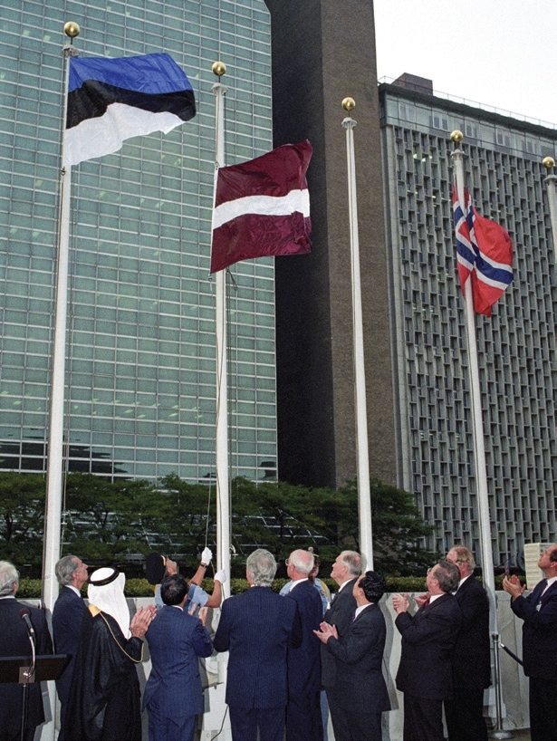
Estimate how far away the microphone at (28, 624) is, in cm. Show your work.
Opposite edges: (23, 607), (33, 641)
Actual size across the view ≈ 35.7 cm
Size in pixels = √((33 − 23)² + (641 − 607)²) = 35 px
Focal length ≈ 890 px
Depth = focal length × actual size / size in pixels = 890 × 35.7 / 35 = 907.8 cm
